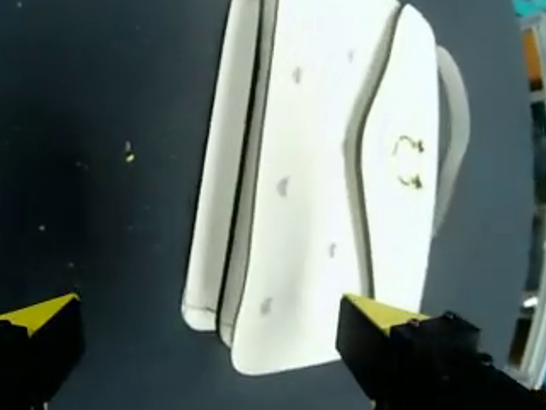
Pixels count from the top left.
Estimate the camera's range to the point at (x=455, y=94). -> 31cm
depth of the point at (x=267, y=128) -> 14cm
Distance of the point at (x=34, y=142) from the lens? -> 14cm
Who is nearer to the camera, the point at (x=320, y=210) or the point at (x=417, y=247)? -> the point at (x=320, y=210)
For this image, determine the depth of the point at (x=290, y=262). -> 14cm
